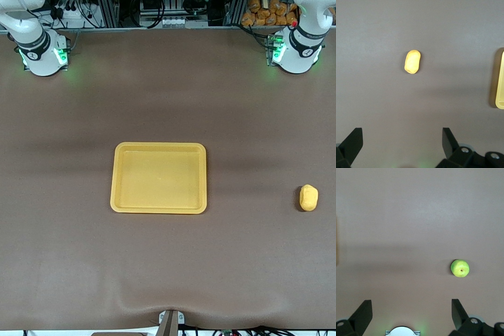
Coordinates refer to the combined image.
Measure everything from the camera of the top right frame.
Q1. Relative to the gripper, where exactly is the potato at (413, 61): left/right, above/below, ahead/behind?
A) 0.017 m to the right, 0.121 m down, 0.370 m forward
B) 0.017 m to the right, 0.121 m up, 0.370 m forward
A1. B

